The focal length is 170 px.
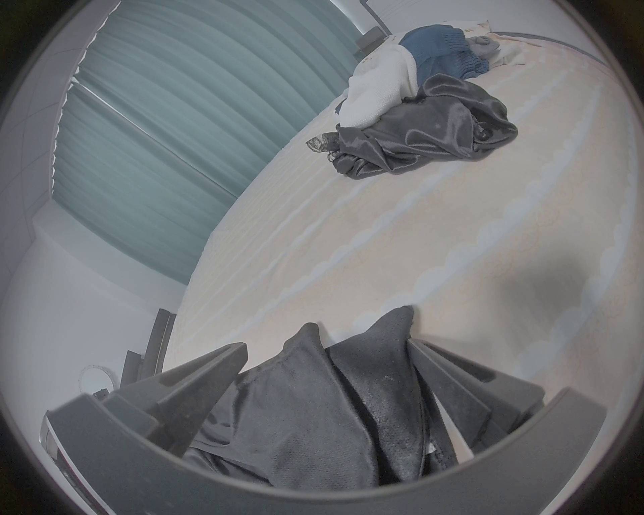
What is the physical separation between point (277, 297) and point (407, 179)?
21.1 cm

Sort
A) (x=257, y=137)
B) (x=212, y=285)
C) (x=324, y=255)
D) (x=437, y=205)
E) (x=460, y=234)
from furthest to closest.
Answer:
(x=257, y=137)
(x=212, y=285)
(x=324, y=255)
(x=437, y=205)
(x=460, y=234)

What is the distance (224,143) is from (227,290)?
4.417 feet

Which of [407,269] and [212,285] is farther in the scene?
[212,285]

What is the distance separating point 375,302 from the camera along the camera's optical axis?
13.0cm

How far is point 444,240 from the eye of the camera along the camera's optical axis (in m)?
0.114

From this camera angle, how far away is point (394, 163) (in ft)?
0.574

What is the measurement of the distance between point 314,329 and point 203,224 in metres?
1.884

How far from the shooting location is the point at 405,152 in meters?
0.162

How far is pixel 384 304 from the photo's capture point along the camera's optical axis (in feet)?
0.409

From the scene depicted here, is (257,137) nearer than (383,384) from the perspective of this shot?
No

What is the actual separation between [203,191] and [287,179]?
135.0 cm

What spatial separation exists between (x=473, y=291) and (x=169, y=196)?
2.014m

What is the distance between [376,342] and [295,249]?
0.176 m

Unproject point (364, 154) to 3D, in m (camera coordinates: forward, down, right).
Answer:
(0.196, -0.131, 0.055)

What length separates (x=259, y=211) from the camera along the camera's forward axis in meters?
0.506

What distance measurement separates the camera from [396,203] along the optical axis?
0.162 meters

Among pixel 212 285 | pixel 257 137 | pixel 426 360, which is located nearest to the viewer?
pixel 426 360

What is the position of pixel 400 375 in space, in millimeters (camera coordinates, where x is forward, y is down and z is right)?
(83, 67, 46)

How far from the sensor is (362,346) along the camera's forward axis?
0.356ft

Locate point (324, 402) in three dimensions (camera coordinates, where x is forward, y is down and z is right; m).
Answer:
(0.103, 0.104, 0.002)

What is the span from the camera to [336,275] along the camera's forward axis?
17.2cm
